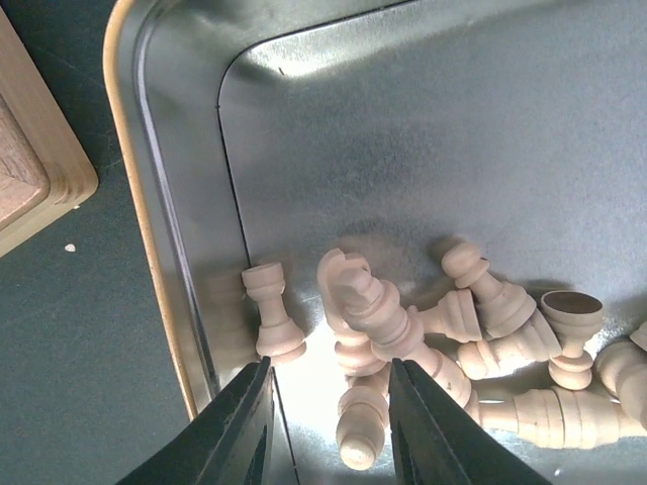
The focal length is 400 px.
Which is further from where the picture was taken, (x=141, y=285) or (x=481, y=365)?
(x=141, y=285)

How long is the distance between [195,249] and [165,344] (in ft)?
0.243

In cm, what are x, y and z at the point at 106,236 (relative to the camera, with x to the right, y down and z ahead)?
(-8.3, -0.3, 15.2)

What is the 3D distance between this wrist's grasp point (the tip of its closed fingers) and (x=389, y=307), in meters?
0.027

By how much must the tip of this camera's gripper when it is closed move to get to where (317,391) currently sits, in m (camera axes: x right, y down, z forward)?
(-0.003, 0.021, 0.048)

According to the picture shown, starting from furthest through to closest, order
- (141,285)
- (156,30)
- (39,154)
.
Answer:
(141,285), (39,154), (156,30)

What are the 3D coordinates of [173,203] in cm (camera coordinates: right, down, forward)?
(-3.4, -0.9, 9.3)

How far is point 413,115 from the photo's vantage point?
0.119 meters

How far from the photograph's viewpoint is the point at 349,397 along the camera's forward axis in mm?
121

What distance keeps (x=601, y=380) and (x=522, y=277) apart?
3.7 centimetres

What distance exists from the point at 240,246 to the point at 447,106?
0.078 metres

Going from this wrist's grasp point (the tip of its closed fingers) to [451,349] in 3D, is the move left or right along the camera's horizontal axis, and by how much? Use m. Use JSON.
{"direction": "right", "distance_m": 0.039}

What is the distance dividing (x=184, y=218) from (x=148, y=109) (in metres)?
0.026

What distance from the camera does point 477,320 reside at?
4.43 inches

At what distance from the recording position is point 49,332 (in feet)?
0.549

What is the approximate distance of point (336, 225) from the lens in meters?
0.130

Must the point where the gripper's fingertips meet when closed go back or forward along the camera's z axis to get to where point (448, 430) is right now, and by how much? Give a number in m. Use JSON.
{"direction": "back", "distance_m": 0.036}

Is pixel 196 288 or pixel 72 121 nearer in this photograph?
pixel 196 288

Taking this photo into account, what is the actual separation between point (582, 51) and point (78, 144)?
0.167 metres

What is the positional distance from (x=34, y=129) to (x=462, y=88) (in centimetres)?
13.7

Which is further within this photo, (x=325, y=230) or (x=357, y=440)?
(x=325, y=230)

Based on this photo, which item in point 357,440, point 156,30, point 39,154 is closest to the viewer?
point 156,30

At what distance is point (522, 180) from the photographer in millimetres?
117

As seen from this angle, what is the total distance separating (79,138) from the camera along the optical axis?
14.7cm

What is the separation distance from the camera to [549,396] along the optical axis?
4.56 inches

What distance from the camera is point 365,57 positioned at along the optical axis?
118 mm

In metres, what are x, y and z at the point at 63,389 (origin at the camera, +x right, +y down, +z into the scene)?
(-0.113, 0.064, 0.172)
